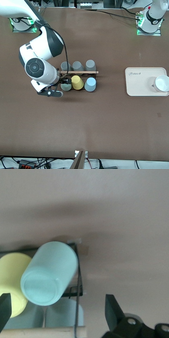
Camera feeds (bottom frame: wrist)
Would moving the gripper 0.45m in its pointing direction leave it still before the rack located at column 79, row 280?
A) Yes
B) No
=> B
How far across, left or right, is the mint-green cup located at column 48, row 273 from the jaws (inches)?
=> 0.6in to the left
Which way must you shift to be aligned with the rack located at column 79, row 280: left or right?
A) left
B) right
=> B
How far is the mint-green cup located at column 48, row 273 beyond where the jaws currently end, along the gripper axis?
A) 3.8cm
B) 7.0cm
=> A
